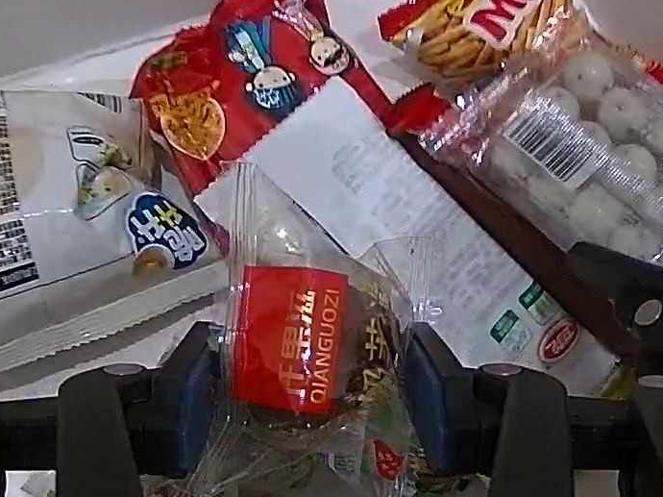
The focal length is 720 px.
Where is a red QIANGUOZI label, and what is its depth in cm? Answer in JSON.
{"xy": [306, 354], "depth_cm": 12.2}
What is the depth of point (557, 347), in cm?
21.9
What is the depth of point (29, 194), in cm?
18.5
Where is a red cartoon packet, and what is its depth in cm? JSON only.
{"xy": [248, 76], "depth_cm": 23.5}
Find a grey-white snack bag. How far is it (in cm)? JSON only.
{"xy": [37, 221], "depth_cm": 18.4}
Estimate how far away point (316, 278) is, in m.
0.128
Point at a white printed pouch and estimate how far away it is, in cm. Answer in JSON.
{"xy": [412, 201], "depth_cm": 22.2}
